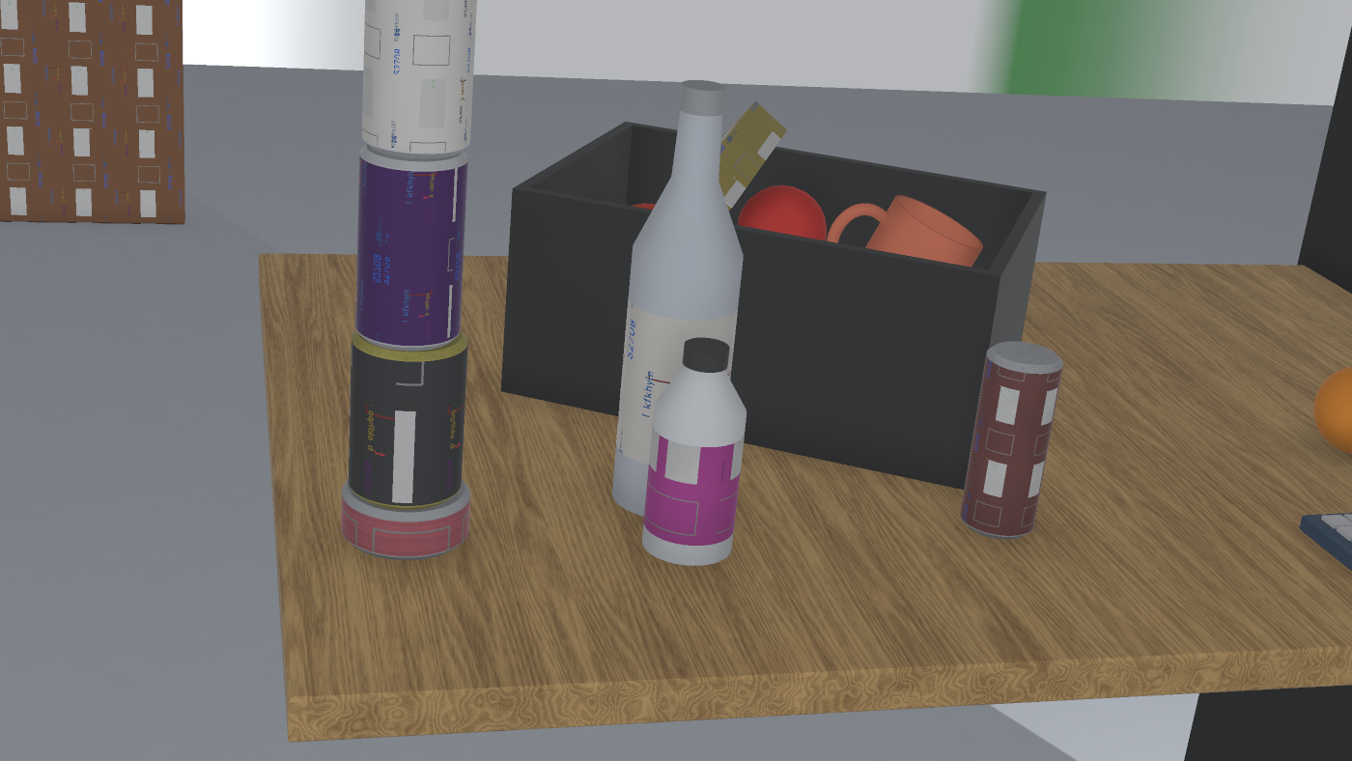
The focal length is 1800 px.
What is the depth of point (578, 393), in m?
1.43
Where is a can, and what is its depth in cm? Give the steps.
Pixel: (409, 249)
Opposite edges: (404, 350), (413, 158)
Span in pixels = √((413 − 404)² + (350 − 158)²) = 192 px
True span ≈ 12.2 cm
Depth = focal length × true span / span in pixels = 1800 × 12.2 / 192 = 114.4 cm
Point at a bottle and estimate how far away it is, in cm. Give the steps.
Pixel: (676, 283)
Opposite edges: (629, 293), (737, 304)
Span in pixels = √((737 − 629)² + (304 − 293)²) = 109 px
True span ≈ 7.4 cm
Depth = focal length × true span / span in pixels = 1800 × 7.4 / 109 = 122.2 cm
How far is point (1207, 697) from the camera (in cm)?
219.2
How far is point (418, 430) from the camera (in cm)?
113.8
